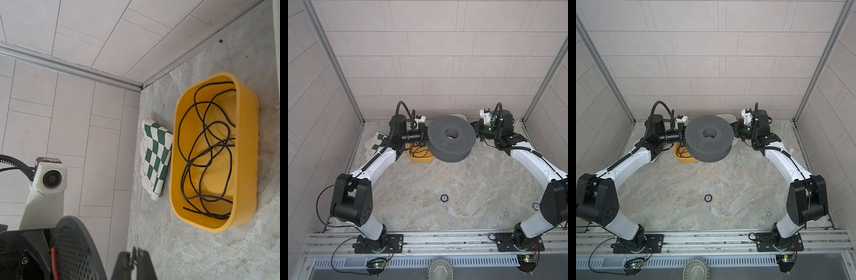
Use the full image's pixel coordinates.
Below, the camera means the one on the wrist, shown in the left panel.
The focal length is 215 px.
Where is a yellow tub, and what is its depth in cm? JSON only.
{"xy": [248, 148], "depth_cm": 32.6}
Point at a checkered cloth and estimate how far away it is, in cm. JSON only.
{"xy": [157, 157], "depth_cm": 61.8}
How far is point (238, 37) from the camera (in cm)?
41.8
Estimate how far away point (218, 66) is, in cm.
46.0
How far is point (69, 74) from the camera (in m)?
0.765
